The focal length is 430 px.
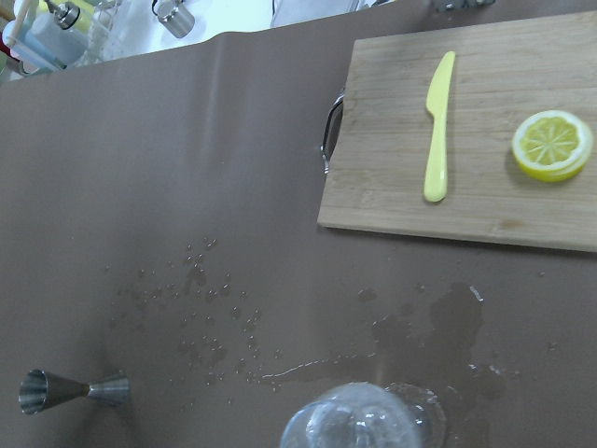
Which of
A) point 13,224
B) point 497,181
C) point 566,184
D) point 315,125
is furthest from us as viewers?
point 13,224

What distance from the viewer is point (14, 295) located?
715 mm

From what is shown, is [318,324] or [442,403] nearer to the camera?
[442,403]

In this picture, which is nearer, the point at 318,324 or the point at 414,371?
the point at 414,371

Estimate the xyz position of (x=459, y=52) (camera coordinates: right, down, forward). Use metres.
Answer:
(0.173, -0.184, 0.467)

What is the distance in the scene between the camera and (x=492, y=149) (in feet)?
1.383

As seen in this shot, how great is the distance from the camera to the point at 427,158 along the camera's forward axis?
1.471ft

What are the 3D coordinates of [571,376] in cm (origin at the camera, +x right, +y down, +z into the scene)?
(22.5, 12.8, 35.6)

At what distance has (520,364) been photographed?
37.5cm

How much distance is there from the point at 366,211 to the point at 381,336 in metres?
0.130

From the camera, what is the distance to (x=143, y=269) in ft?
1.982

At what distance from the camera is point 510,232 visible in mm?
394

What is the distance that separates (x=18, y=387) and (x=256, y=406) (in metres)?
0.420

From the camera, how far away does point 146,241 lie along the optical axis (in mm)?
617

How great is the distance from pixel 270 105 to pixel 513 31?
299mm

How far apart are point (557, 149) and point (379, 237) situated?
184 mm

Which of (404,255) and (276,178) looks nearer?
(404,255)

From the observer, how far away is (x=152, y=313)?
574 millimetres

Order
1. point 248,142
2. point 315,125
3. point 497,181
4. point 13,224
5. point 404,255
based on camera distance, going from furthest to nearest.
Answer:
point 13,224 → point 248,142 → point 315,125 → point 404,255 → point 497,181

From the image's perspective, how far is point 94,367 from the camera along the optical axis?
23.30 inches

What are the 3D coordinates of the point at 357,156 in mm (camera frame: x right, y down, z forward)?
(65, -75, 485)

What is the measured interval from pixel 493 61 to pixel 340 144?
18.0 cm

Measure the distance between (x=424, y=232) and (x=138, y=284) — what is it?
1.297ft
